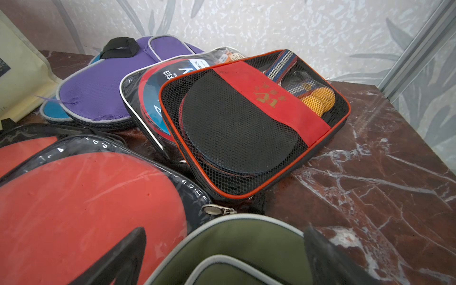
How deep is the black strap at pixel column 122, row 46 relative to the fingertips, in the gripper's pointing direction? -> approximately 0.258m
How far do the fingertips need to slide left or right to match up with the black strap at pixel column 122, row 46? -> left: 0.180m
